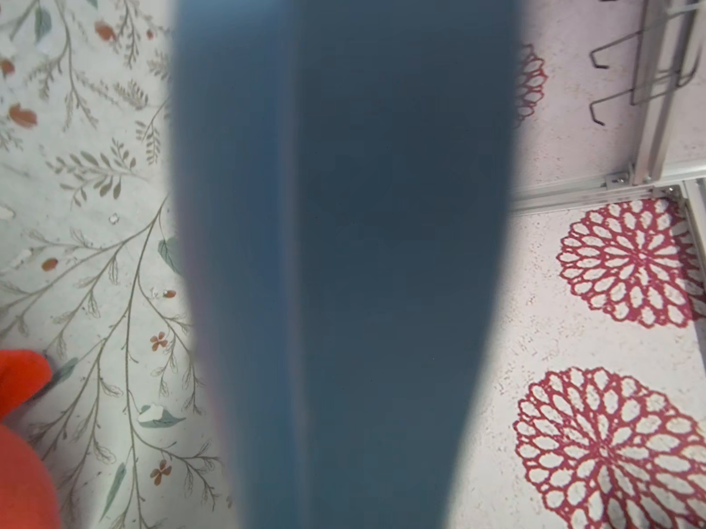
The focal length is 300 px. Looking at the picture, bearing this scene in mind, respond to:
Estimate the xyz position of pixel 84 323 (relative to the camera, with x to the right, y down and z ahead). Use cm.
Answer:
(-16.9, 3.4, 17.6)

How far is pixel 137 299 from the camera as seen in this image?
0.202 meters

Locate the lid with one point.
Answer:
[342, 275]

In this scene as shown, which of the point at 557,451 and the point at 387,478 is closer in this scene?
the point at 387,478

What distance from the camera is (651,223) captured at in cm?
51.2

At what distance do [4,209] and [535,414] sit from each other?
0.628 m

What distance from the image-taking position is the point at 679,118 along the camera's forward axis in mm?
422

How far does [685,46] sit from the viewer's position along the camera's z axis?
343mm

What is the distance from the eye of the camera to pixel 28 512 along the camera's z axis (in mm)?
120

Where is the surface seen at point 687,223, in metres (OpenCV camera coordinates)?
(0.505, -0.059, 0.490)

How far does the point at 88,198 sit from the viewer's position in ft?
0.591

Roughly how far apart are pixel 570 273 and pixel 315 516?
0.561 metres

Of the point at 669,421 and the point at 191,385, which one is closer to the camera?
the point at 191,385

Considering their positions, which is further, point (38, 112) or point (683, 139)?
point (683, 139)

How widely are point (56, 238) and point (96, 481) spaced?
0.471 feet

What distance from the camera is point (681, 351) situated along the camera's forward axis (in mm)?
438

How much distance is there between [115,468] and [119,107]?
22.9 cm

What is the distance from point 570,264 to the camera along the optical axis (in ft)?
1.791
